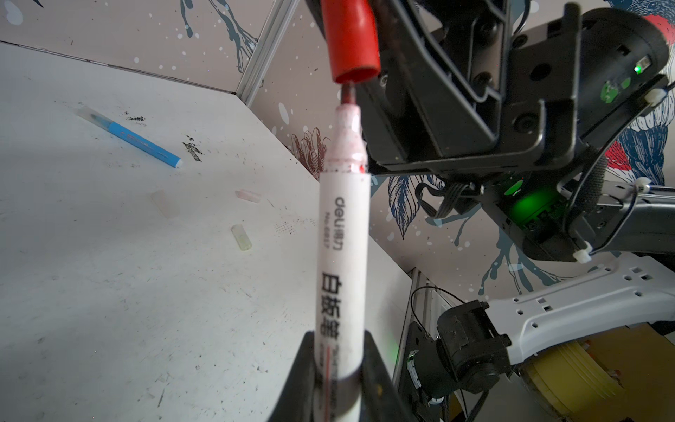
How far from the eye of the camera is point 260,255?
14.23 inches

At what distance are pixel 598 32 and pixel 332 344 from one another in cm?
21.5

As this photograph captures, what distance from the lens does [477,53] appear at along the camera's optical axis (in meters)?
0.10

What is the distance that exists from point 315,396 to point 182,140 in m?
0.48

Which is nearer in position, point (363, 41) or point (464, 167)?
point (363, 41)

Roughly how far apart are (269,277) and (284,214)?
0.14m

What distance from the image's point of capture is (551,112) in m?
0.10

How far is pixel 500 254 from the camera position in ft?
1.88

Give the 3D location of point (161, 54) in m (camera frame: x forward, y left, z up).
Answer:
(0.529, 0.390, 0.316)

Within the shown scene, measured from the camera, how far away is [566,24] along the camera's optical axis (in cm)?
9.7

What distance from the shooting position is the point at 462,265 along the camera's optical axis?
616 millimetres

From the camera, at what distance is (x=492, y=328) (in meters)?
0.31

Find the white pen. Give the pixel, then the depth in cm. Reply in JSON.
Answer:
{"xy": [343, 234], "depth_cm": 6.4}

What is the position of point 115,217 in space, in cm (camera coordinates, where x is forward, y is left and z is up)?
(26.7, 24.9, -1.3)

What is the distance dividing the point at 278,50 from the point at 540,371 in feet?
3.39

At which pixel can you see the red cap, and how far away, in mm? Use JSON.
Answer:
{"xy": [352, 39], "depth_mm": 65}

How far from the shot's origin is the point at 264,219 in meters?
0.42

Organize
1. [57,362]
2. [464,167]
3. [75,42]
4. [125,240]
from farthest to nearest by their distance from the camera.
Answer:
[75,42]
[125,240]
[57,362]
[464,167]

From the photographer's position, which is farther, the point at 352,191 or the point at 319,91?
the point at 319,91
